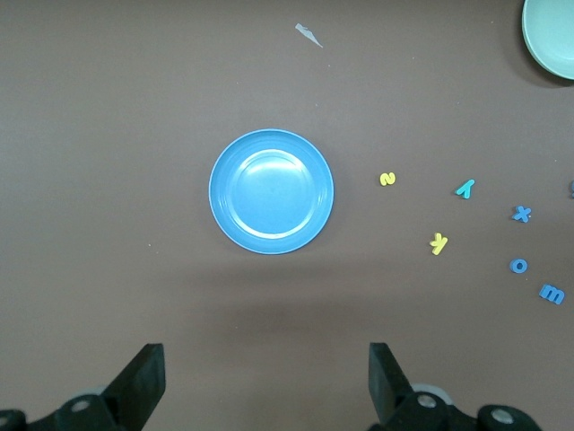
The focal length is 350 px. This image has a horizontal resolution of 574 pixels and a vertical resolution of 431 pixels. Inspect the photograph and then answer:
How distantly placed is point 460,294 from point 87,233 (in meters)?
0.64

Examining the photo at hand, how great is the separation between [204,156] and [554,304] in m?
0.65

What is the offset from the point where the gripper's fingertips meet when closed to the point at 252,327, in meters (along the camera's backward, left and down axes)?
(-0.429, 0.053, 0.122)

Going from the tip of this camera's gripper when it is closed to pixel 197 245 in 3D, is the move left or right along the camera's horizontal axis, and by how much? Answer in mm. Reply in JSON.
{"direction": "left", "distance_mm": 143}

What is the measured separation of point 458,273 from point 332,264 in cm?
21.7

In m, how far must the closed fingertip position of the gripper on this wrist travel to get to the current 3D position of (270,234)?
0.41

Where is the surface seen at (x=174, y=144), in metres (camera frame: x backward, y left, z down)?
(-0.565, 0.188, -0.123)

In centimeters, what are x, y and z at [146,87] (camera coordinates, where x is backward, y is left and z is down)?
(-55.6, 23.0, -21.2)

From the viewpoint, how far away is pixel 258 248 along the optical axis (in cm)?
56.5

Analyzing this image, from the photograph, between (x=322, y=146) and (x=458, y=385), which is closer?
(x=322, y=146)

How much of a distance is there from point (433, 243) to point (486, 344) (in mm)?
204

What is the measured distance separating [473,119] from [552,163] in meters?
0.16

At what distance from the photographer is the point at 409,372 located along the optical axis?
603 millimetres

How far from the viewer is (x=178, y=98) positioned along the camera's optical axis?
558mm

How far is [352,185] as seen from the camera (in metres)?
0.57

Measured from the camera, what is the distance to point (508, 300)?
595mm

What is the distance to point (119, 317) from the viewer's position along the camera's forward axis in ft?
1.93

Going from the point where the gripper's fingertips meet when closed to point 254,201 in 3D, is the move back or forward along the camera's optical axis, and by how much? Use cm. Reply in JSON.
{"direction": "forward", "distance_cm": 40.4}

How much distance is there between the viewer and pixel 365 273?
0.59 m

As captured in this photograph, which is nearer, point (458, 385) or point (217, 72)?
point (217, 72)

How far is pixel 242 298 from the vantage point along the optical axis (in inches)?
23.18

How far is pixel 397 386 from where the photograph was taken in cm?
11.5

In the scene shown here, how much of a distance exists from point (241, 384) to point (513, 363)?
0.48 metres

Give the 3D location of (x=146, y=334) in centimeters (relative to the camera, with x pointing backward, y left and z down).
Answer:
(-59.3, 24.5, 19.7)
